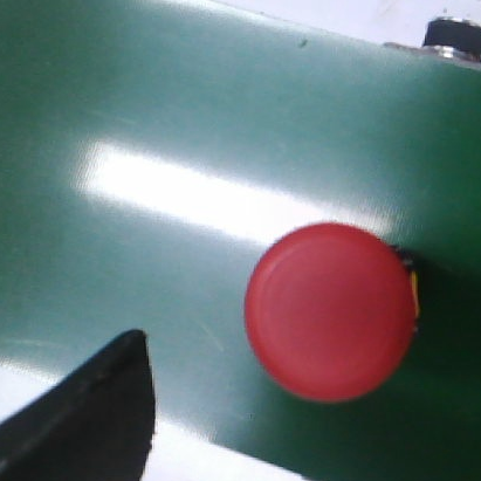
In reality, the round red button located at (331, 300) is 35mm wide.
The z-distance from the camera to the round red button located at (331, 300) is 117mm.
